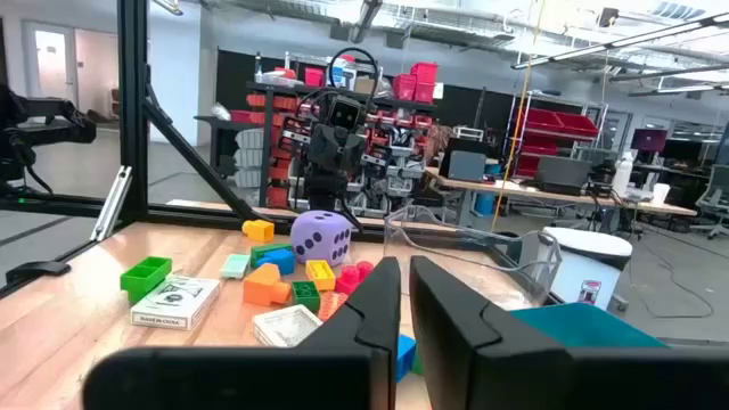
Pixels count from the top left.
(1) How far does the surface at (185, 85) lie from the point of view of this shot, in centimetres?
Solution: 486.4 cm
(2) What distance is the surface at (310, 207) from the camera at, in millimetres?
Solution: 752 mm
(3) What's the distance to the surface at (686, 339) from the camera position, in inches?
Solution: 89.0 in
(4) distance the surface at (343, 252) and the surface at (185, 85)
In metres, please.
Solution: 5.120 m
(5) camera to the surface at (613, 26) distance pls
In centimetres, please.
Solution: 415.2 cm
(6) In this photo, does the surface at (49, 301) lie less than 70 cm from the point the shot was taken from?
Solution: yes
